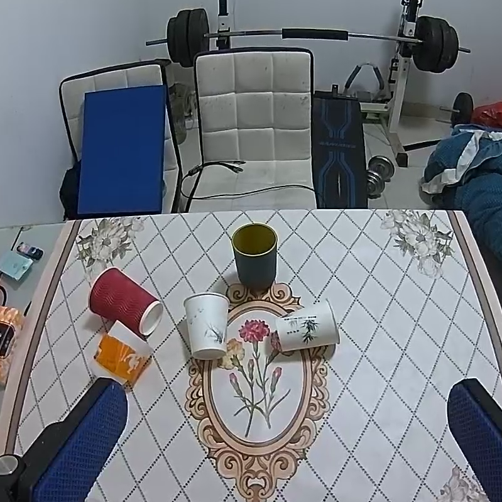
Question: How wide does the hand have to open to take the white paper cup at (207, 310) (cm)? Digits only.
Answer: 6

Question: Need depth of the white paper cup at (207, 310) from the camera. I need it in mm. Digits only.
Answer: 578

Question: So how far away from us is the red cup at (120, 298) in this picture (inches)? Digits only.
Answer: 23

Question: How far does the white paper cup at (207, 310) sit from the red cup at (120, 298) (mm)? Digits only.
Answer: 146

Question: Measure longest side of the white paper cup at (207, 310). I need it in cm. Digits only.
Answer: 10

